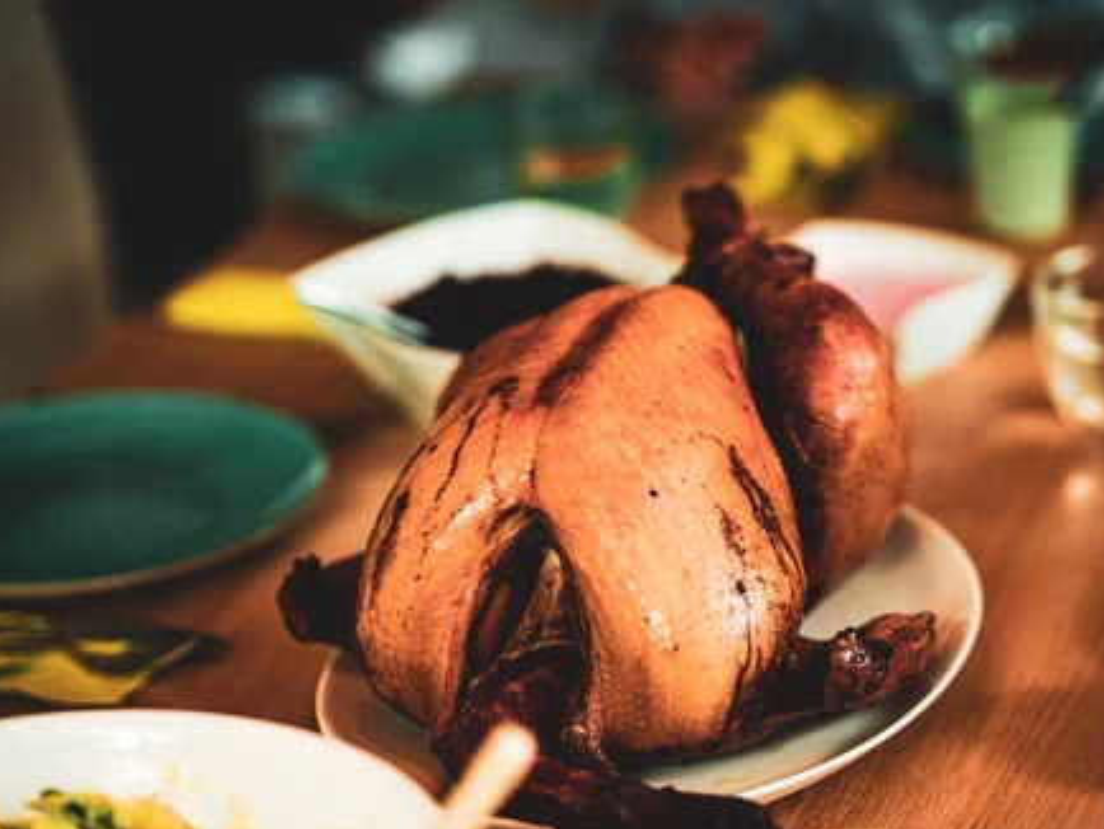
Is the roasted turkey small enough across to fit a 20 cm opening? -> No.
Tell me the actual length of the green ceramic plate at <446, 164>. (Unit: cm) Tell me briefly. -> Around 28.8 cm, longest side.
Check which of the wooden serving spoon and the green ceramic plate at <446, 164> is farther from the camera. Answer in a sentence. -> The green ceramic plate is the farther one.
